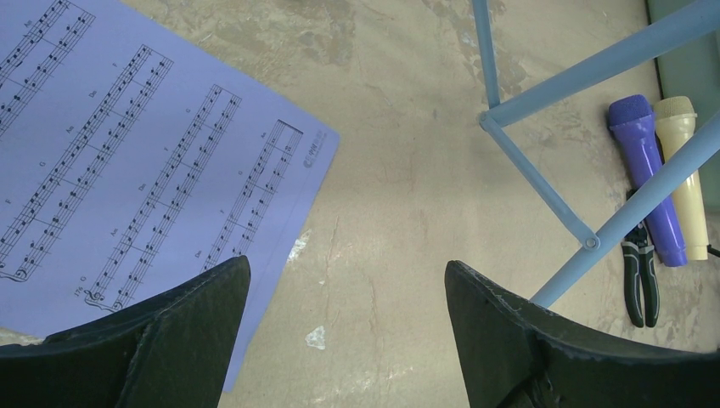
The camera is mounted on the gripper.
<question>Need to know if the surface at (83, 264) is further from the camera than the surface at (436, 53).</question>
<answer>no</answer>
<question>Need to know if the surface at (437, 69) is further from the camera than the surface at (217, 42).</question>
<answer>yes</answer>
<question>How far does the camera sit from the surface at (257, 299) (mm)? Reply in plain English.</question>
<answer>The estimated depth of the surface at (257, 299) from the camera is 263mm.</answer>
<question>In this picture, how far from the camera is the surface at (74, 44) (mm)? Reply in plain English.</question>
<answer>The surface at (74, 44) is at a depth of 237mm.</answer>
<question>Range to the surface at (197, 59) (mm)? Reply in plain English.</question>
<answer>Relative to the camera, the surface at (197, 59) sits at a depth of 270mm.</answer>
